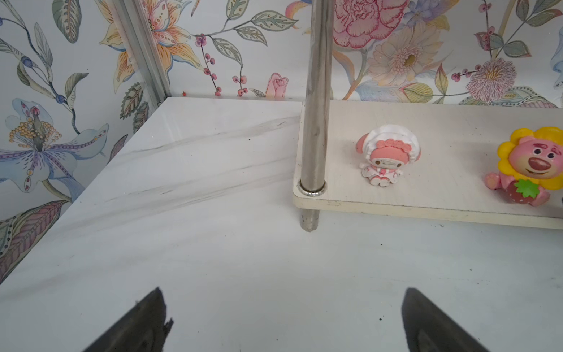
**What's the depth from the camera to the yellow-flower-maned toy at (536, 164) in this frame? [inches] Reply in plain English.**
The yellow-flower-maned toy at (536, 164) appears at a camera distance of 8.4 inches.

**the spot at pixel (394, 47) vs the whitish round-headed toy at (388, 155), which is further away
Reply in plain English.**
Of the spot at pixel (394, 47) and the whitish round-headed toy at (388, 155), the camera is farther from the spot at pixel (394, 47).

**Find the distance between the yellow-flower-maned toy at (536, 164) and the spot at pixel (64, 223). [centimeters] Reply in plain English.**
The estimated distance from the spot at pixel (64, 223) to the yellow-flower-maned toy at (536, 164) is 52.3 centimeters.

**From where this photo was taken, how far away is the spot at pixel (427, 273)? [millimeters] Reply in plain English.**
The spot at pixel (427, 273) appears at a camera distance of 259 millimeters.

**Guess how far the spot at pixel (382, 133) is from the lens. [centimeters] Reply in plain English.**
The estimated depth of the spot at pixel (382, 133) from the camera is 22.3 centimeters.

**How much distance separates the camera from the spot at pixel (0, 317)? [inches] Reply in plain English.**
The camera sees the spot at pixel (0, 317) at a depth of 9.7 inches.

